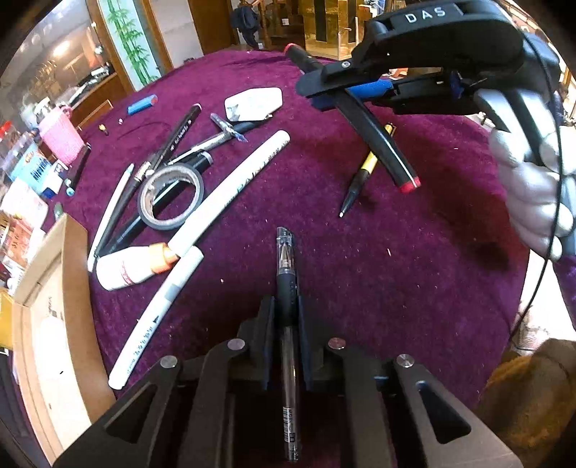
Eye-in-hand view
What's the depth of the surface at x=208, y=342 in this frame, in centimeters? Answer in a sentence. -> Measured from the camera, the surface at x=208, y=342 is 11.9 centimeters away.
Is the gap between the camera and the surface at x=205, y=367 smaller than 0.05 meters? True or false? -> false
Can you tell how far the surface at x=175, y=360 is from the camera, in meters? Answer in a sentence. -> The distance between the lens and the surface at x=175, y=360 is 0.066 meters.
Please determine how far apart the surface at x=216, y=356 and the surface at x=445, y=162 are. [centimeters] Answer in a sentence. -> Measured point to point, the surface at x=216, y=356 and the surface at x=445, y=162 are 24.0 centimeters apart.
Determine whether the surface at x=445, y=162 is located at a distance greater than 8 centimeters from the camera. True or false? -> true
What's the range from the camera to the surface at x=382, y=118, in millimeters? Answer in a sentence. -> Looking through the camera, the surface at x=382, y=118 is about 208 millimeters away.
